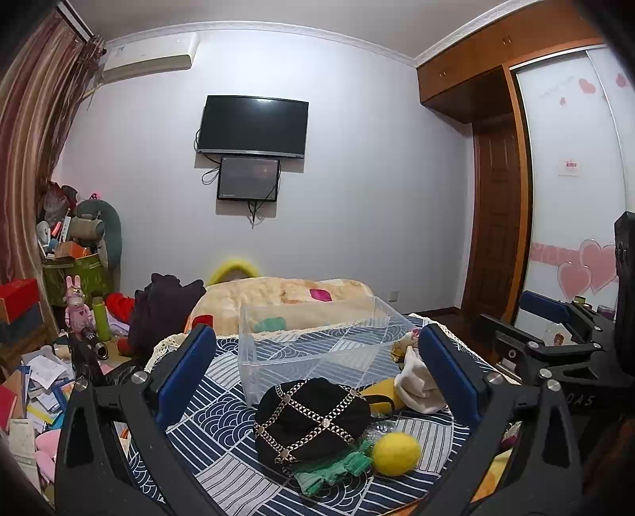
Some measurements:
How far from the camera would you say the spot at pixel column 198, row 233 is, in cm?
150.5 centimetres.
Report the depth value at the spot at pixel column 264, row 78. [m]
1.430 metres.
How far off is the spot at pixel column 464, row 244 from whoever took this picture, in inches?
86.6 inches.
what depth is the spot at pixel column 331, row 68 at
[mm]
1545 millimetres.
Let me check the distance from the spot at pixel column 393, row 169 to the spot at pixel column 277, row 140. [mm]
953 millimetres.
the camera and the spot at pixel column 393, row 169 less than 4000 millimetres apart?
Yes.
